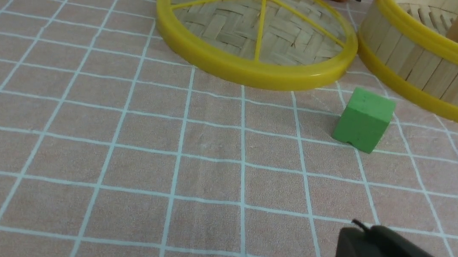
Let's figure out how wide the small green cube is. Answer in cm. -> Around 3.5 centimetres.
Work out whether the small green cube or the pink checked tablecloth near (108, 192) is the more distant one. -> The small green cube.
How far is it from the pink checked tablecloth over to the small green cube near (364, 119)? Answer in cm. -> Around 20.1 centimetres.
